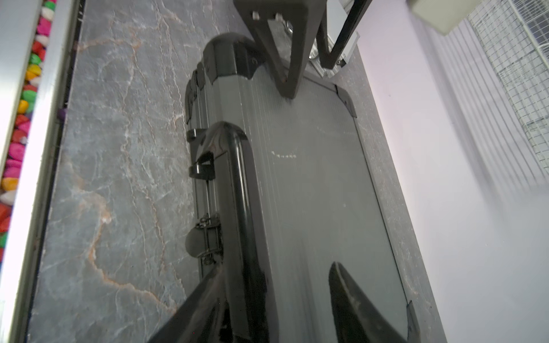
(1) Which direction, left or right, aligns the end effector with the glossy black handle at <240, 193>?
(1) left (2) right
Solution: 1
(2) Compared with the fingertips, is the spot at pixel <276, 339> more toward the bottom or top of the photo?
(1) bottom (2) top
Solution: 1
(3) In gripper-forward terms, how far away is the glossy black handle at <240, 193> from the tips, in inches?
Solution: 1.2 inches
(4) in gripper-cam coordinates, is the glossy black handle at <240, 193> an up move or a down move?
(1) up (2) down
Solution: 1
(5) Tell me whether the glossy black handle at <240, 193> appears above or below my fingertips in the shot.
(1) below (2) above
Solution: 2
